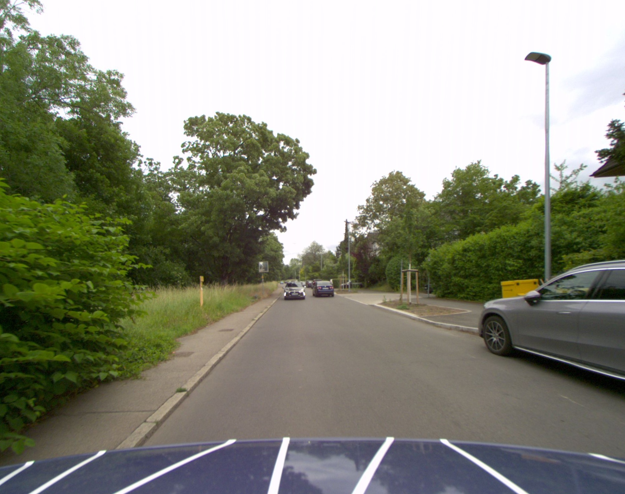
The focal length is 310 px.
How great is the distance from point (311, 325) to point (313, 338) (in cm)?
242

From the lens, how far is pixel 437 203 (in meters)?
34.3

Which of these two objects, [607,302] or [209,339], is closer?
[607,302]

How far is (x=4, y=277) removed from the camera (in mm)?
1838

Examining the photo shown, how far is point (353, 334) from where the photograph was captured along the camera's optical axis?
9.13 m

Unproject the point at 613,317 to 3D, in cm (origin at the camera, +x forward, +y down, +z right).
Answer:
(388, 86, 354)

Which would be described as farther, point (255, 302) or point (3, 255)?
point (255, 302)

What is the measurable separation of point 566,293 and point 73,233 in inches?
263

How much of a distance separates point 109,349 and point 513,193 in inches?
1453

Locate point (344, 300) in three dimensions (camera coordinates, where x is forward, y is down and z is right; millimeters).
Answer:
(23983, 4214, 2402)

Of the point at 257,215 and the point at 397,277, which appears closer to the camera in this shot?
the point at 257,215

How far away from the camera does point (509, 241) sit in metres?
14.9

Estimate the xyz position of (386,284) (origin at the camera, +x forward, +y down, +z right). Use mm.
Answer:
(39060, 4823, 9110)

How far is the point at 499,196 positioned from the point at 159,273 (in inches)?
1241

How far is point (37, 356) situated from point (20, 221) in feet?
4.30

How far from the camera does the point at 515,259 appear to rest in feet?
48.4

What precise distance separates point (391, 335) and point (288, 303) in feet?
42.1

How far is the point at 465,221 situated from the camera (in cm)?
2986

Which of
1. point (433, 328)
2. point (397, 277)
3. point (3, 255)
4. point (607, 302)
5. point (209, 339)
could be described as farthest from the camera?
point (397, 277)

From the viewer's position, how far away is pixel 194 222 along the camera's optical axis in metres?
27.0

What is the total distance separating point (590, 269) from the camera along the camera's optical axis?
32.5 feet

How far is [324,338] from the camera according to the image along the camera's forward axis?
8525 mm

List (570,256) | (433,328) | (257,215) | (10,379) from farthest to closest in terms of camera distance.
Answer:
1. (257,215)
2. (570,256)
3. (433,328)
4. (10,379)
